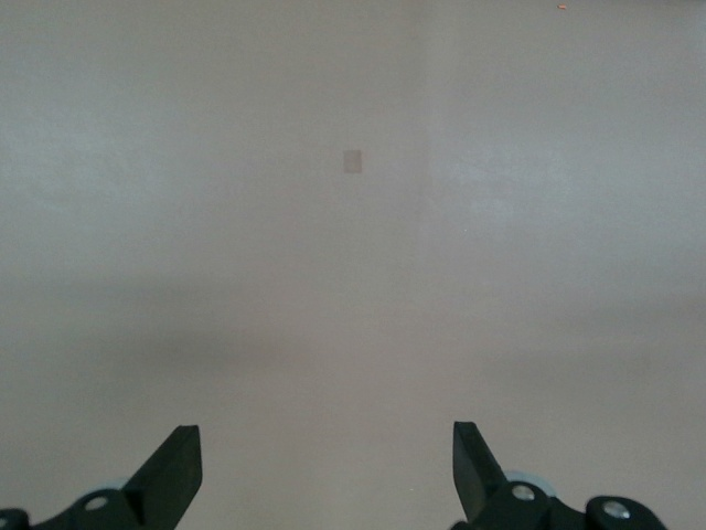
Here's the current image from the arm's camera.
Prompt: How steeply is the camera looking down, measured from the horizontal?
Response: about 84 degrees

